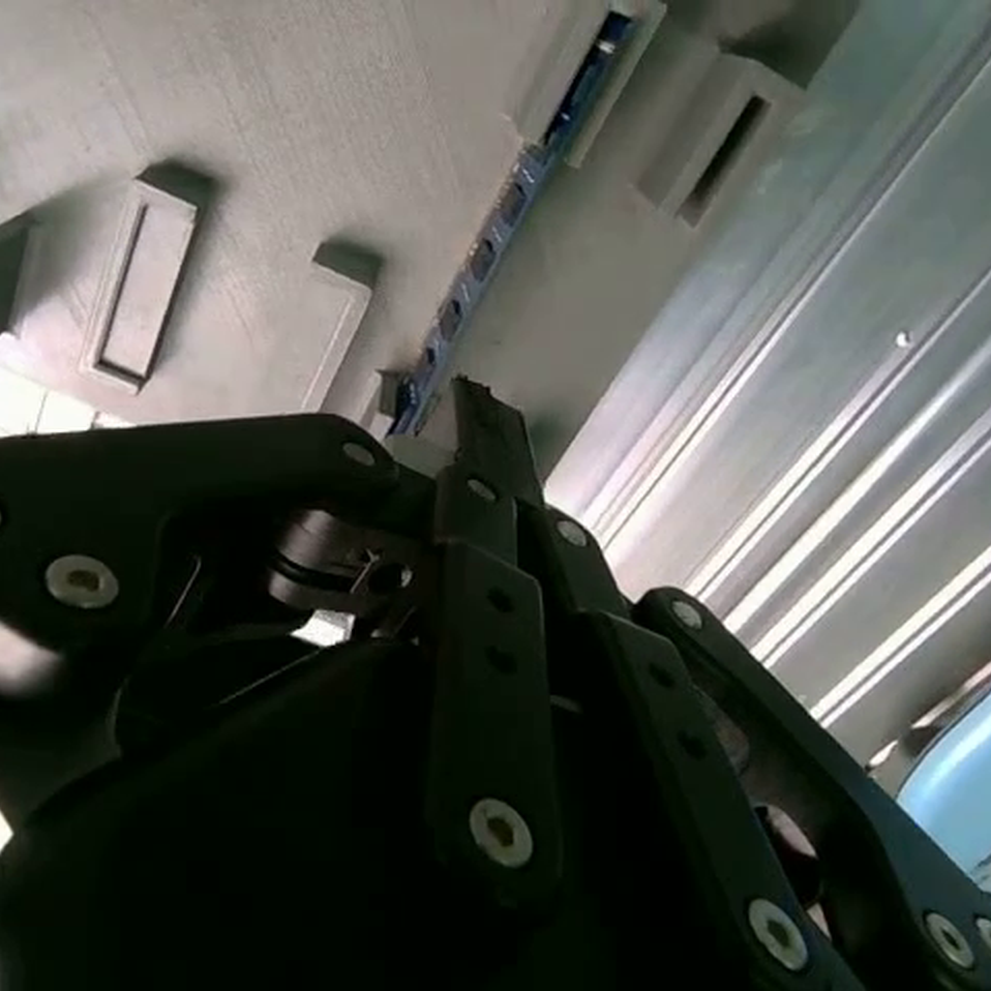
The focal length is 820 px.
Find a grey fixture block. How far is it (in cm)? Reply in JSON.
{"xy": [166, 197], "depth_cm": 19.9}
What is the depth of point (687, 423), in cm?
24.7
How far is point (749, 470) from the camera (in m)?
0.26
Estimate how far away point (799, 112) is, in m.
0.20
